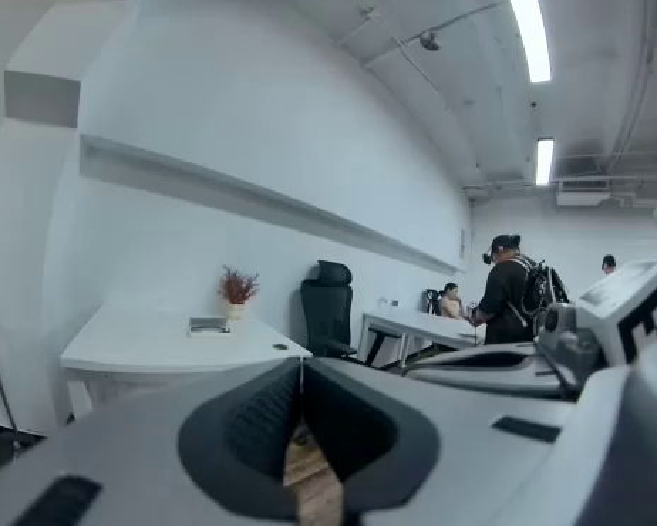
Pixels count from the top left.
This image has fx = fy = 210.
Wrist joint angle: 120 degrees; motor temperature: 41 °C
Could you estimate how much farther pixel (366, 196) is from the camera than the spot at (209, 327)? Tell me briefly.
Something like 0.89 m.
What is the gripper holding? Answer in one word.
nothing
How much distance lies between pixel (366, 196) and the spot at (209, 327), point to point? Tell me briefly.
It comes to 1.40 m.
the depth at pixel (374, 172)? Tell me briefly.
It's about 1.71 m away.
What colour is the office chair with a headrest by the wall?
black
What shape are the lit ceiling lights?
long rectangles
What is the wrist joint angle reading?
120 degrees
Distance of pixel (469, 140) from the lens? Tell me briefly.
It's 2.56 m away.
